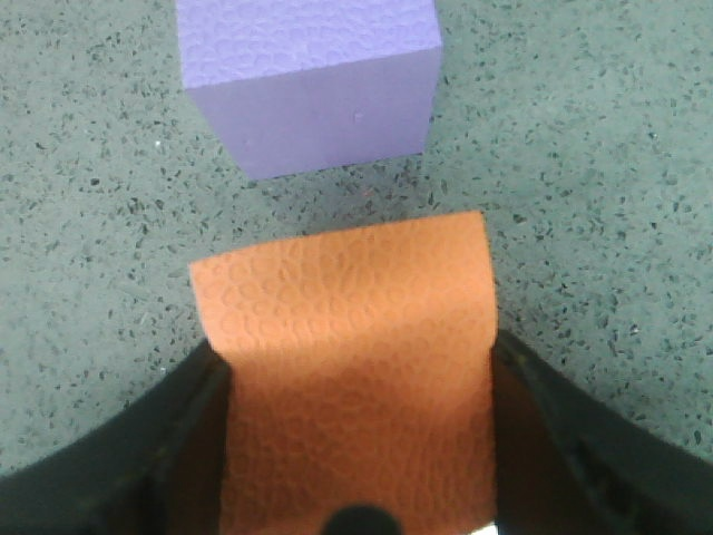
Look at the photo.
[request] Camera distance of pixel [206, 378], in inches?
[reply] 3.7
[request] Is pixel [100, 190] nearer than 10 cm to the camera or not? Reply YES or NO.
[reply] NO
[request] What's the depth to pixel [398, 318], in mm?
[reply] 103
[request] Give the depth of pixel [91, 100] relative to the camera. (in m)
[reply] 0.198
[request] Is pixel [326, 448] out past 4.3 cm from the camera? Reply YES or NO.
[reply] YES
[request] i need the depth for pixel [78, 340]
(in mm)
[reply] 176
